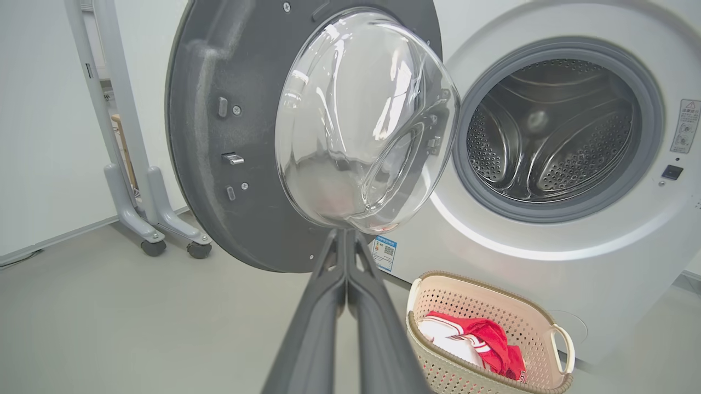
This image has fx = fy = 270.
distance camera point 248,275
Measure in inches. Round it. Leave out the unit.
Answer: 26
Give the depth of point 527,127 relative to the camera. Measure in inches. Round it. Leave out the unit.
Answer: 20
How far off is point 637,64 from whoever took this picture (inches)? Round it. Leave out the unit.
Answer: 14
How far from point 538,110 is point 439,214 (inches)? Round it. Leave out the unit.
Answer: 11
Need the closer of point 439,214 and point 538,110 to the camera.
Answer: point 538,110
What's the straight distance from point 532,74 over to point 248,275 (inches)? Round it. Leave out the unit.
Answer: 29
